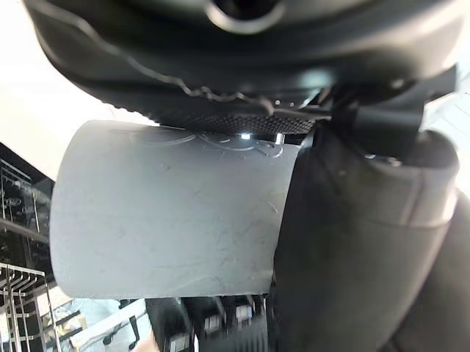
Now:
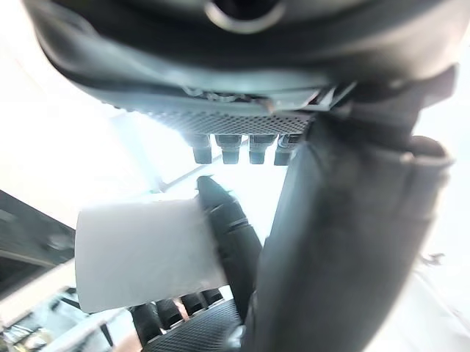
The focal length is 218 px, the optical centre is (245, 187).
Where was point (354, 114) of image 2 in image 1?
on the gripper
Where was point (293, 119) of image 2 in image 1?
on the gripper
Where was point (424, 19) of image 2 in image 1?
on the gripper
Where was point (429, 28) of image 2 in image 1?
on the gripper
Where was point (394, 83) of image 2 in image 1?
on the gripper
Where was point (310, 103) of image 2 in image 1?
on the gripper
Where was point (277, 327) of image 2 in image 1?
on the gripper
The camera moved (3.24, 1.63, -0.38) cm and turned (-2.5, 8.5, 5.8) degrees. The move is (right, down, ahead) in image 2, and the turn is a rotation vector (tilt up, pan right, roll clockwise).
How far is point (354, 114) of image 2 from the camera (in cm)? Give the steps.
Match in image 1: it moves with the camera, so can't triangulate
Depth ~ 4.9 cm
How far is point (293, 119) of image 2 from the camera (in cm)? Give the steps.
Match in image 1: it moves with the camera, so can't triangulate
Depth ~ 6.9 cm
